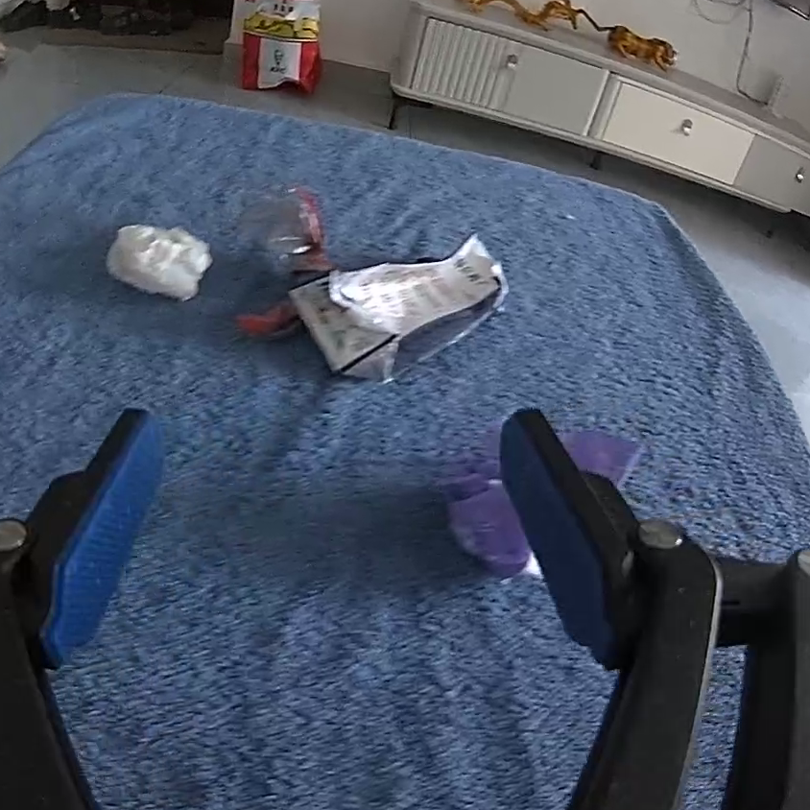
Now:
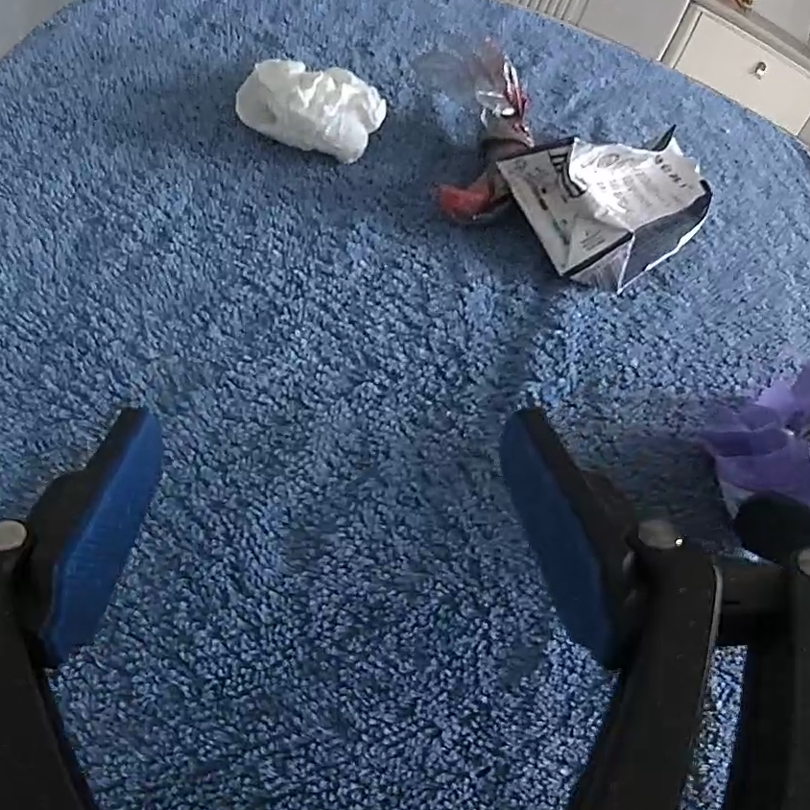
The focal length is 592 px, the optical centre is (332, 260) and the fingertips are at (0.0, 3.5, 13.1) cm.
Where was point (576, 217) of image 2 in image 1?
[349, 327]
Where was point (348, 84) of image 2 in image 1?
[178, 243]
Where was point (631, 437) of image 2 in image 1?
[380, 489]
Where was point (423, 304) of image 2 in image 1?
[222, 400]
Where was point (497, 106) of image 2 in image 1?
[291, 246]
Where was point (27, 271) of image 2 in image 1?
out of view
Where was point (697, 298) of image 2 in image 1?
[481, 377]
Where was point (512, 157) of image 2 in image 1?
[299, 286]
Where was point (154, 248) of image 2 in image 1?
[45, 369]
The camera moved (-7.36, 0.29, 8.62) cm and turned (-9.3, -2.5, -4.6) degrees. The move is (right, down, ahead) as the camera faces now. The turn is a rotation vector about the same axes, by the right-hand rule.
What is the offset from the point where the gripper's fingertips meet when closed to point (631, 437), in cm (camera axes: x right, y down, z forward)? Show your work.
Same point in image 1: (380, 489)
Lens distortion: too large to triangulate
Depth by eye ~ 17.2 cm
Right of the camera ~ 9.9 cm
Down from the camera ~ 5.9 cm
From the fingertips = (right, down, depth) - fingertips = (9.9, 5.9, 17.2) - (0.0, 3.5, 13.1) = (9.9, 2.4, 4.1) cm
Between the fingers? no
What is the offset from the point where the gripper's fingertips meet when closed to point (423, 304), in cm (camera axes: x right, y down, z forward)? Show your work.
Same point in image 1: (222, 400)
Lens distortion: small
Corrected for the turn = (222, 400) rotated by (9.3, 2.5, 4.6) degrees = (244, 293)
Parallax in x = 244 - 423 = -179 px
Pixels from centre = 244 - 332 = -88 px
Depth = (focal length * move right - pixels from centre * move ahead) / parallax = (592 * (-7.36) - (-88) * 8.62) / (-179) = (-4357.12 - (-758.56)) / (-179) = -3598.56 / (-179) = 20.1 cm
Right of the camera = (x - centre x) * depth / focal length = (423 - 332) * 20.1 / 592 = 3.1 cm
Down from the camera = (y - centre y) * depth / focal length = (304 - 260) * 20.1 / 592 = 1.5 cm
From the fingertips = (right, down, depth) - fingertips = (3.1, 1.5, 20.1) - (0.0, 3.5, 13.1) = (3.1, -2.0, 7.0) cm
Between the fingers? no
